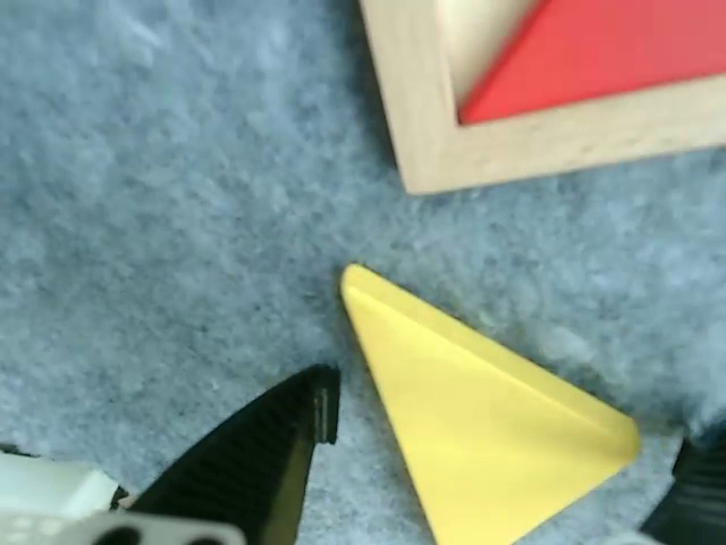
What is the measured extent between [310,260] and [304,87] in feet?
0.112

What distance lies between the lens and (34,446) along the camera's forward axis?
14.5cm

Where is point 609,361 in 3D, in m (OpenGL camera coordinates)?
(0.050, -0.019, -0.111)

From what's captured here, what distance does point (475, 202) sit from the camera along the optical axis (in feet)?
0.314

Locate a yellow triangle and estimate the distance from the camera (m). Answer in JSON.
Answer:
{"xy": [482, 414], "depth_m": 0.117}

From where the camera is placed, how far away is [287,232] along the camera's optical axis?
0.339 feet

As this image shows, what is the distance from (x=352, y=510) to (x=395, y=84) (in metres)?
0.118

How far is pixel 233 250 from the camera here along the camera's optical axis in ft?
0.349

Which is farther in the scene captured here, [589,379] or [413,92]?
[589,379]

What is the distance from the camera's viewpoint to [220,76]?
0.089m

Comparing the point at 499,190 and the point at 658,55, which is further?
the point at 499,190

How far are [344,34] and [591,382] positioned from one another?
0.289 feet

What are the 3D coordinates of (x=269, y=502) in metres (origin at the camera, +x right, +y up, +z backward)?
(-0.018, -0.037, -0.083)

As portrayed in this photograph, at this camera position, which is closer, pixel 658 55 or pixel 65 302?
pixel 658 55

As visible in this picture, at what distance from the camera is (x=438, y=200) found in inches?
3.79

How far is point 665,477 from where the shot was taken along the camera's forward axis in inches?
4.99

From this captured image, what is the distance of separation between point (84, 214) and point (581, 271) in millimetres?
101

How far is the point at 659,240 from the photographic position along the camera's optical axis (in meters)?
0.096
